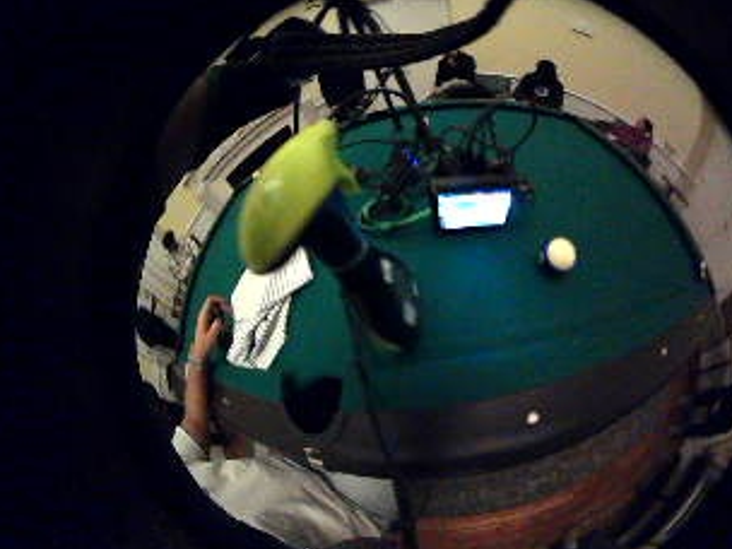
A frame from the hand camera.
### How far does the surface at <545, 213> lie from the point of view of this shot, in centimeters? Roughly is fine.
23 cm

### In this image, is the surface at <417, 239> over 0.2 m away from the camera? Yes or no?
yes

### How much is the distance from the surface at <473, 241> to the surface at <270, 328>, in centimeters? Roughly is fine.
42 cm

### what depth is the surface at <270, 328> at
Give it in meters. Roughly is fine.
0.35 m

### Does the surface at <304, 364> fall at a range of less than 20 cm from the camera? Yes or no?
no

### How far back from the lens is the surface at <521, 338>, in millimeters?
166 mm

